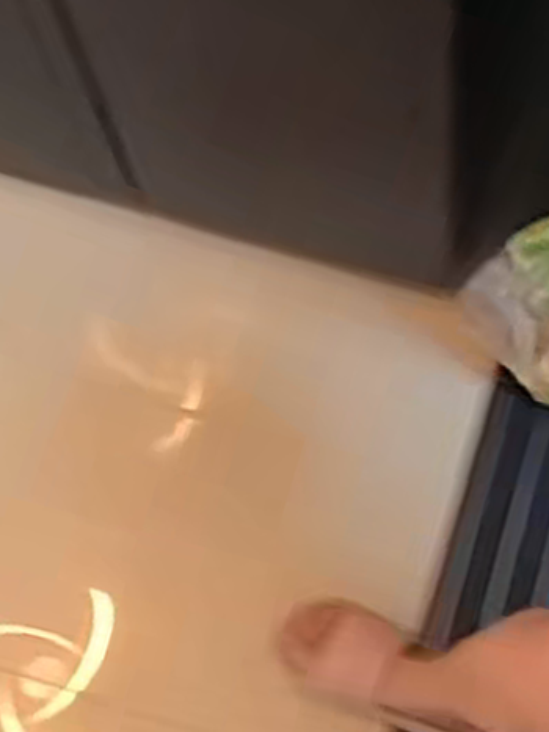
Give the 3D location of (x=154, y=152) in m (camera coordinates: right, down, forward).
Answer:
(-0.137, -0.247, 1.447)

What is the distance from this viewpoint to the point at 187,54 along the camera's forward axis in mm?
1286

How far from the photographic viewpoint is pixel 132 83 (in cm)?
135.6

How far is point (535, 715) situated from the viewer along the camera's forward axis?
0.898 meters

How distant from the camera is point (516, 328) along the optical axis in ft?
2.490

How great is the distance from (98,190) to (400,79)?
0.620 meters

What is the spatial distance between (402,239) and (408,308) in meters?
0.155

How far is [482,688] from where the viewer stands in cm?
99.8

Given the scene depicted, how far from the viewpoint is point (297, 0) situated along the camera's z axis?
115.4 centimetres

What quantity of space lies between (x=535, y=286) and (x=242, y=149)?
0.718 metres

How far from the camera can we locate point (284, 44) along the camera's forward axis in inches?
48.03

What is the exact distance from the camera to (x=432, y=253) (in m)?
1.430

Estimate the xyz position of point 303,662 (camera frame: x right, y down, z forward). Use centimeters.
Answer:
(3.1, 31.7, 130.5)

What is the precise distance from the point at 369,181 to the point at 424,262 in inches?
5.37

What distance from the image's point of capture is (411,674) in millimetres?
1208

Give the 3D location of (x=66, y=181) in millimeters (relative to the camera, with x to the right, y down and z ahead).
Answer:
(-281, -251, 1713)
